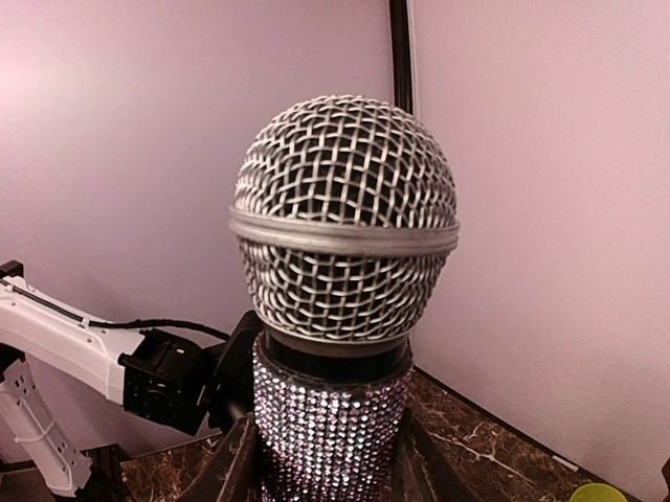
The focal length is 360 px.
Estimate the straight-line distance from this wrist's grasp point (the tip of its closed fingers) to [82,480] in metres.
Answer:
0.48

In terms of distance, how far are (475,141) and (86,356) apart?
684 mm

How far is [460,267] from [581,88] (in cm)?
42.8

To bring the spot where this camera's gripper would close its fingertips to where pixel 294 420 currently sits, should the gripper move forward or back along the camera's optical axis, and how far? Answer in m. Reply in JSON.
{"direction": "back", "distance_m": 0.024}

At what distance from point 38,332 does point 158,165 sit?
1.173ft

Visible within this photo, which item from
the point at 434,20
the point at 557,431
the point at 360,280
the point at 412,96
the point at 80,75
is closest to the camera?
the point at 360,280

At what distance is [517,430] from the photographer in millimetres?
610

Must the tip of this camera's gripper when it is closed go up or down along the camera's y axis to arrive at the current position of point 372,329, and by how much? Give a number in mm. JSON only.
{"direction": "up", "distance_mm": 37}

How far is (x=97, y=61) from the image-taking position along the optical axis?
0.44m

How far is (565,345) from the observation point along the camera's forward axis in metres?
0.52

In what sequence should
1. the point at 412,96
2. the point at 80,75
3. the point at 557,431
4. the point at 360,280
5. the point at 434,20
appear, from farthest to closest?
the point at 412,96
the point at 434,20
the point at 557,431
the point at 80,75
the point at 360,280

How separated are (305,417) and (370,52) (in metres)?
0.76

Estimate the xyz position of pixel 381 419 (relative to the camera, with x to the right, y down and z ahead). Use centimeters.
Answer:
(1.2, 3.6, 7.1)

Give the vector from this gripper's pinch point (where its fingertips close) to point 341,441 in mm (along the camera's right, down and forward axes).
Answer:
(3, -11, -23)

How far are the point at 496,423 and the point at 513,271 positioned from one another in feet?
1.06

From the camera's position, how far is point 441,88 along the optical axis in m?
0.66

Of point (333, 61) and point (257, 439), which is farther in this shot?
point (333, 61)

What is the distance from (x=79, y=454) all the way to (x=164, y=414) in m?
0.26

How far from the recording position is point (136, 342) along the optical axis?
28.1 cm

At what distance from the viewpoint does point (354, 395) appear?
2.63 inches

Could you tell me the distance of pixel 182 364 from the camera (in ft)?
0.92

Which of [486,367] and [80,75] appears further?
[486,367]

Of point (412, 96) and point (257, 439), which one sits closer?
point (257, 439)

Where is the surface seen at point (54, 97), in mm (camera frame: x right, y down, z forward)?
(-426, -243, 418)

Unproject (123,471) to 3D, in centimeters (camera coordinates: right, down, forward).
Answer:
(-38.3, 41.5, 51.6)

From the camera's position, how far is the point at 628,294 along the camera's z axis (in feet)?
1.34

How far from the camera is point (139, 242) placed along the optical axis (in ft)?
1.81
